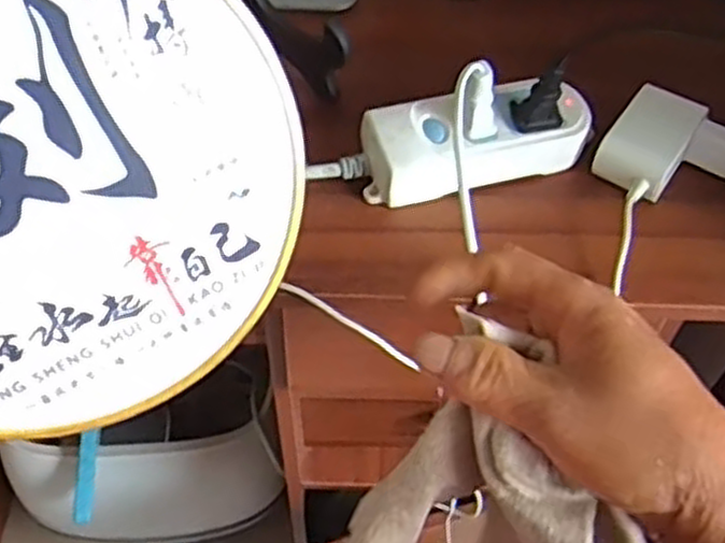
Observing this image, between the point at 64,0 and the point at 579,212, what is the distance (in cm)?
29.7

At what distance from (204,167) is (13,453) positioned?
696mm

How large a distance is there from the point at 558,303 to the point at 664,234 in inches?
7.25

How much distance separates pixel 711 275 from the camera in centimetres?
44.3

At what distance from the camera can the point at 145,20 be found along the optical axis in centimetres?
28.2

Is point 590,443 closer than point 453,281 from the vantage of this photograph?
Yes

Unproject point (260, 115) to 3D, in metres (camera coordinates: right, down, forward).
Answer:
(-0.037, -0.057, 0.307)

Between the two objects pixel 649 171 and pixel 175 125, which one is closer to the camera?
pixel 175 125

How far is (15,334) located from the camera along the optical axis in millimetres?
306

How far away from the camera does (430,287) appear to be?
1.094 ft

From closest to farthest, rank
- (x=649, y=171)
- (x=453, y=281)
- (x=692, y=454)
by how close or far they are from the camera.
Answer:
(x=692, y=454) < (x=453, y=281) < (x=649, y=171)

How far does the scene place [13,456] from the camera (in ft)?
2.899

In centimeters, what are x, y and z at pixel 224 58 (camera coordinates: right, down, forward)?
(-4.9, -7.5, 29.6)

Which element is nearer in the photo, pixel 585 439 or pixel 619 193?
pixel 585 439

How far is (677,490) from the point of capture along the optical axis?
0.271 metres

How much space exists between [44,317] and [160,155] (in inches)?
2.94

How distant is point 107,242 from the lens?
0.305 meters

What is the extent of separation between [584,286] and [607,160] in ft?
0.599

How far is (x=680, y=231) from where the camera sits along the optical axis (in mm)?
460

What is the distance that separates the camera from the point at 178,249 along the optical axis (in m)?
0.316

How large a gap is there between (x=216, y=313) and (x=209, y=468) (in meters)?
0.628

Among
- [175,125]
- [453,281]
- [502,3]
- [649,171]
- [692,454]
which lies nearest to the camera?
[692,454]

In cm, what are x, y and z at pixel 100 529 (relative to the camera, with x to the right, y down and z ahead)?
(-27.9, 27.5, 87.9)
